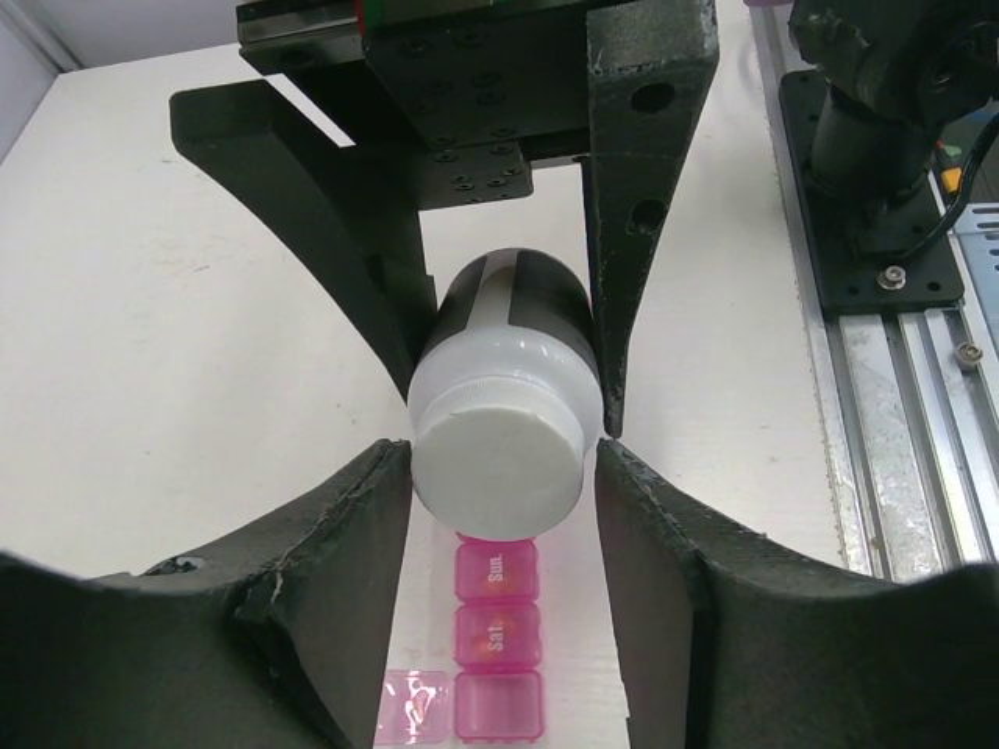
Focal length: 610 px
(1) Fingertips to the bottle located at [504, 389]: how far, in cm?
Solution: My estimate: 2.2 centimeters.
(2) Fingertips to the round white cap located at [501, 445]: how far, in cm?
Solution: My estimate: 1.8 centimeters.
